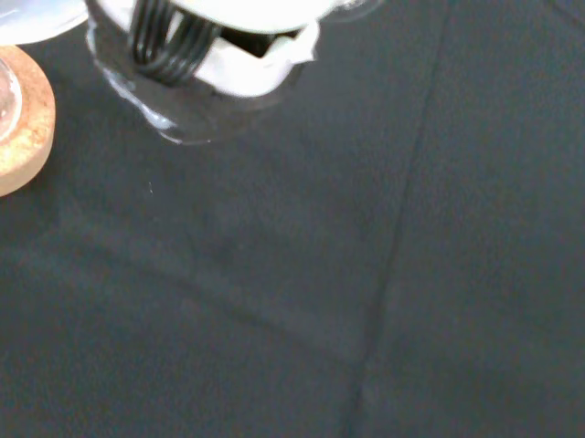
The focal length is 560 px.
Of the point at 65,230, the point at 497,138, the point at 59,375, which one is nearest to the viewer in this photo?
the point at 59,375

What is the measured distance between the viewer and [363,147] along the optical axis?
388mm

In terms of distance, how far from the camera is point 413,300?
367 millimetres

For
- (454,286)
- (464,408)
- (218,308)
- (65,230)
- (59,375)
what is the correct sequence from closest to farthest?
(59,375) < (65,230) < (218,308) < (464,408) < (454,286)

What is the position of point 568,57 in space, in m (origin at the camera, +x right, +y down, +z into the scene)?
(0.257, -0.154, 0.532)

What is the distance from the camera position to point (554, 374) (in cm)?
40.2

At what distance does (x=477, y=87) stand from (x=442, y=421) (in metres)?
0.266

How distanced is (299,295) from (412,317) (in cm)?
8.2

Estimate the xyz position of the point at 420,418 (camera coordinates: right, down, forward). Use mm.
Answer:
(76, 121, 342)

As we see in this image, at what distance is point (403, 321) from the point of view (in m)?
0.359

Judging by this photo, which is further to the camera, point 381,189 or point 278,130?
point 381,189

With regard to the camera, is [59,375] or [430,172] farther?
[430,172]

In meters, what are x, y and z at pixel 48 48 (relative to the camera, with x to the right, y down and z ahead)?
(-0.135, -0.094, 0.310)

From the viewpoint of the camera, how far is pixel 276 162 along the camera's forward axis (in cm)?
35.3

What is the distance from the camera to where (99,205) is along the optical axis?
0.296 meters

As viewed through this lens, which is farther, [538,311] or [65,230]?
[538,311]

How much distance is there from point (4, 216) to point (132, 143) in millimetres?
77

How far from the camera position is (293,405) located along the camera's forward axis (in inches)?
12.18

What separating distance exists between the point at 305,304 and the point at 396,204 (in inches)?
4.07

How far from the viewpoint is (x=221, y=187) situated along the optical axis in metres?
0.331

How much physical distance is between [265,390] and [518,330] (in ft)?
0.653

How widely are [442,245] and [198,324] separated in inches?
7.29

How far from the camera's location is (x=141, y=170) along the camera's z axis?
31.2cm
